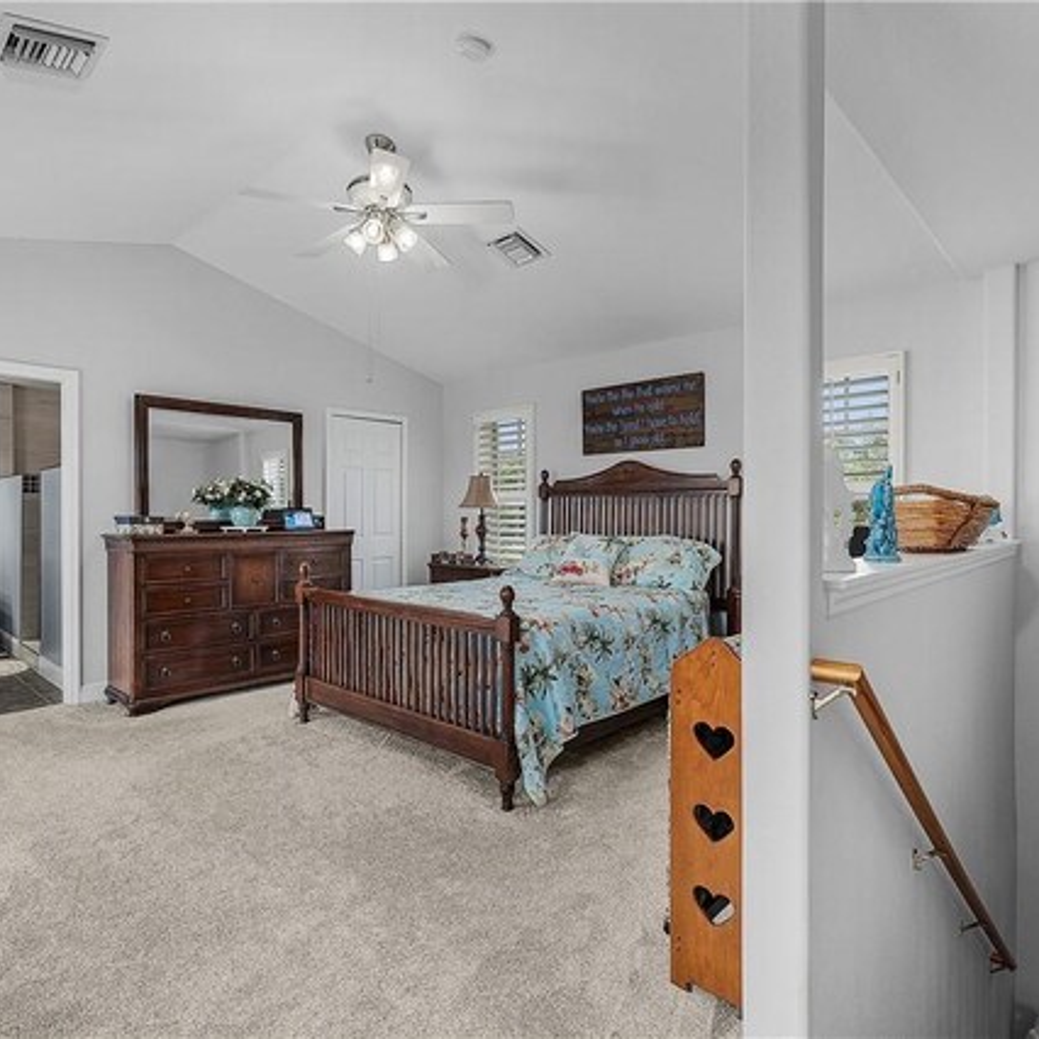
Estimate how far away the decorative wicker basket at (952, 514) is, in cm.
232.4
